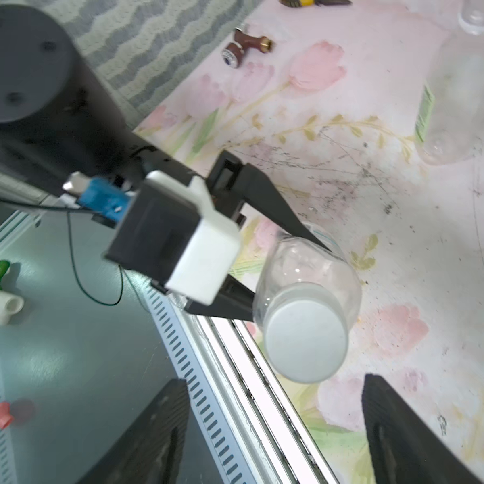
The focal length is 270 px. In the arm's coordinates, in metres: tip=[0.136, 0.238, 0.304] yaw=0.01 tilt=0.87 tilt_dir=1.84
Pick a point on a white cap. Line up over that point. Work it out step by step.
White cap: pixel (303, 331)
Spot straight below the gripper: (292, 381)
Gap right in the picture ~ 0.007 m
Gap up in the picture ~ 0.019 m
Picture right, in the arm's axes = (cos(yaw), sin(yaw)) = (cos(0.01), sin(0.01)) = (1.000, 0.010)
Picture up, in the arm's axes = (-sin(yaw), cos(yaw)) = (-0.010, 1.000)
Move = gap right * picture right + gap up * picture up = 0.007 * (1.000, 0.010) + 0.019 * (-0.010, 1.000) = (0.007, 0.019) m
Goal = tip + move = (0.136, 0.238) + (0.007, 0.019) = (0.143, 0.257) m
Distance to move = sqrt(0.007**2 + 0.019**2) = 0.02025 m
Already lined up (within 0.02 m)? 0.02025 >= 0.02, so no
